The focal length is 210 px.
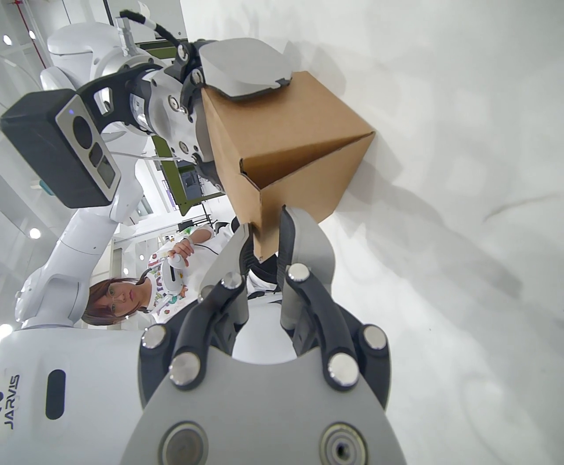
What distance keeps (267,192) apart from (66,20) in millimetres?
7277

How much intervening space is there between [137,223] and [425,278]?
22.210ft

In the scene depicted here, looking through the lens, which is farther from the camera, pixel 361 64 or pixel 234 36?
pixel 234 36

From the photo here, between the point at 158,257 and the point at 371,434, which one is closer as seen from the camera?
the point at 371,434

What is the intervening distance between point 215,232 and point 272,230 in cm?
100.1

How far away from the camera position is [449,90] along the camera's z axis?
79 millimetres

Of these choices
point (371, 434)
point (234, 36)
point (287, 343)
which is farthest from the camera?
point (287, 343)

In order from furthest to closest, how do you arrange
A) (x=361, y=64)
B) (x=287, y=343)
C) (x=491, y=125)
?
(x=287, y=343) → (x=361, y=64) → (x=491, y=125)

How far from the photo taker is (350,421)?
0.05 metres

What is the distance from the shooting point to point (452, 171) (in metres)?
0.09

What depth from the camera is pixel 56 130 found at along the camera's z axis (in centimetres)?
7.7

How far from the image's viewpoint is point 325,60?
133 millimetres

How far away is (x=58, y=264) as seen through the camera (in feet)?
1.36

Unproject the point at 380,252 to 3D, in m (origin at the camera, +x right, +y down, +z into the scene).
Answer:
(0.076, 0.021, 0.149)

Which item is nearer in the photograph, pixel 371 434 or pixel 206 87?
pixel 371 434

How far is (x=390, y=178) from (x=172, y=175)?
3.318ft

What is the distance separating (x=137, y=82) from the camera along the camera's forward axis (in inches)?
5.54

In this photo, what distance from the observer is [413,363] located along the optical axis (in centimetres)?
15.4

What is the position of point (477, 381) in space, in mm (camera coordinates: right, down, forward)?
(117, 92, 105)

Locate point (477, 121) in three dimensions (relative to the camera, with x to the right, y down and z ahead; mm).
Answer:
(78, -39, 74)

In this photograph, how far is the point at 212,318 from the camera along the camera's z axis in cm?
7.1

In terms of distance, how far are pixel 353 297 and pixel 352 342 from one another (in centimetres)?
15.7

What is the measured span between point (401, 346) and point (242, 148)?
191 mm
